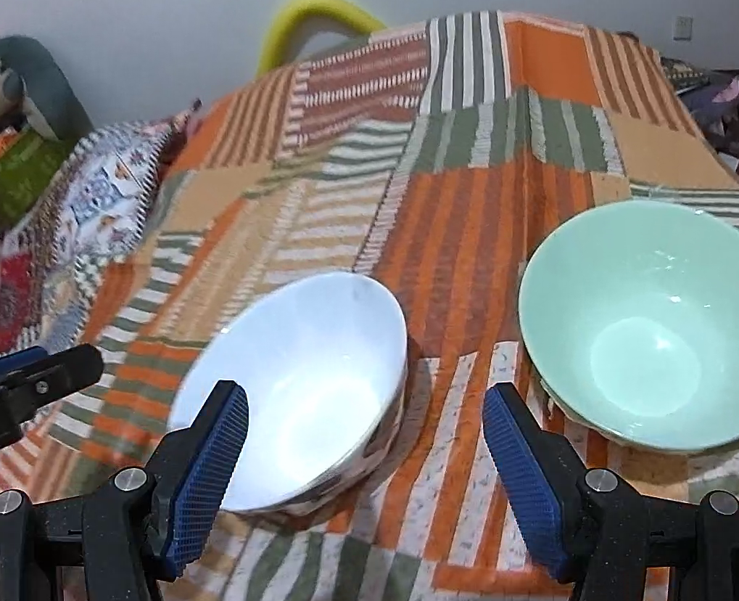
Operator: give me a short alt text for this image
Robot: Two bowls on a patchwork cover
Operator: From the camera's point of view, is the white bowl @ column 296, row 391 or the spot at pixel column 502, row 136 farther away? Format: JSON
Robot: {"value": "spot at pixel column 502, row 136"}
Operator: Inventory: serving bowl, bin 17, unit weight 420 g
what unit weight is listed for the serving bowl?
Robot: The listed unit weight is 420 g.
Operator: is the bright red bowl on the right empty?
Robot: The bowl on the right is empty, but it's pale mint green, not red.
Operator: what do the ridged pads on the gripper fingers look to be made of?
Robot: Rubber or soft plastic
